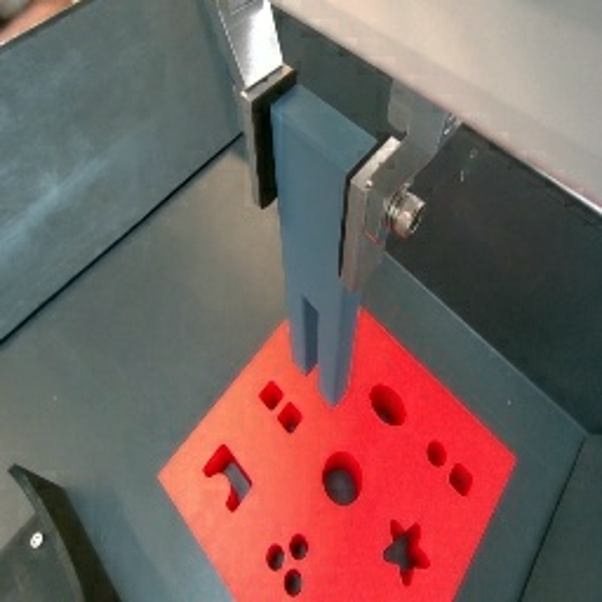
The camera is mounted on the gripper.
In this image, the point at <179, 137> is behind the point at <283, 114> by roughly 40.6 cm.
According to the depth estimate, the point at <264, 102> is 12.6 cm from the camera.
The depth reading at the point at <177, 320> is 44.2 cm.
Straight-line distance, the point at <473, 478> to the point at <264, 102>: 30.6 cm.
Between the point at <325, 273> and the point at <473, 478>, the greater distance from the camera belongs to the point at <473, 478>.
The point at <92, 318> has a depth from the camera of 44.4 cm.
